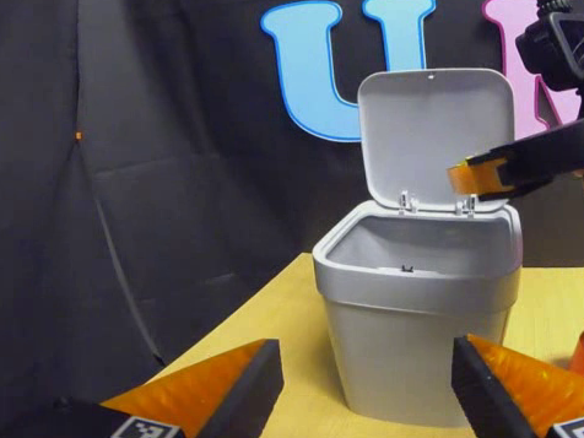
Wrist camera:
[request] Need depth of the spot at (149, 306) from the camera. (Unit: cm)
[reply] 96.0 cm
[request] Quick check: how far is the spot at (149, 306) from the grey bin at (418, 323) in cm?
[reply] 79.8 cm
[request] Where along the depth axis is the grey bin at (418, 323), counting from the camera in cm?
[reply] 35.0 cm
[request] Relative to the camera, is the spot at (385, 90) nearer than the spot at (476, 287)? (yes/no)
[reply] no
